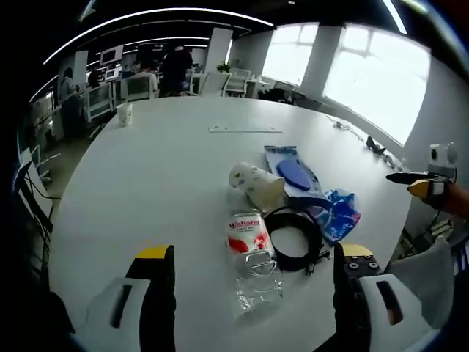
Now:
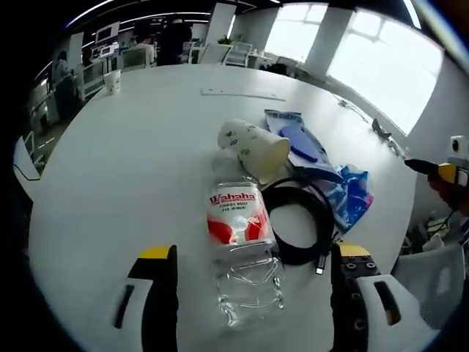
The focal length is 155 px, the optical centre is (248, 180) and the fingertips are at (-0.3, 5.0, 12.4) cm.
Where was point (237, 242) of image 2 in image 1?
[249, 251]
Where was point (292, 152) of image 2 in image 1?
[288, 184]
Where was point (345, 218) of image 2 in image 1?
[333, 234]
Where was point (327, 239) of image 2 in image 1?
[316, 251]
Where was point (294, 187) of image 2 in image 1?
[290, 213]
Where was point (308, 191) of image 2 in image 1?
[301, 215]
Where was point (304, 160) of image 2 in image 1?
[297, 190]
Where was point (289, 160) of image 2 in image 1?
[285, 191]
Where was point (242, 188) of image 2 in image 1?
[250, 217]
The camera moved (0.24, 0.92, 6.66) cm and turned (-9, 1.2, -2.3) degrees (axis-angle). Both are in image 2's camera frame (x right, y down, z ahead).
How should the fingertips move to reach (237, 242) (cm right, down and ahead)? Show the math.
Same point in image 1: (249, 251)
Lens distortion: too large to triangulate
Estimated depth ≈ 10.0 cm
Right of the camera ≈ -0.8 cm
Down from the camera ≈ 4.2 cm
Offset = (right, down, depth) - fingertips = (-0.8, 4.2, 10.0) - (-0.3, 5.0, 12.4) = (-0.5, -0.8, -2.4) cm
Between the fingers? yes
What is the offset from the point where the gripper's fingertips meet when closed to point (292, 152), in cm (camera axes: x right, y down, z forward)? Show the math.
Same point in image 1: (288, 184)
Lens distortion: small
Corrected for the turn = (288, 184) rotated by (9, -1.2, 2.3) degrees = (285, 161)
Disparity in y = 161 - 152 = 9 px, too small to triangulate
Estimated depth ≈ 26.7 cm
Right of the camera ≈ 7.9 cm
Down from the camera ≈ -5.1 cm
Offset = (right, down, depth) - fingertips = (7.9, -5.1, 26.7) - (-0.3, 5.0, 12.4) = (8.2, -10.1, 14.3) cm
Between the fingers? no
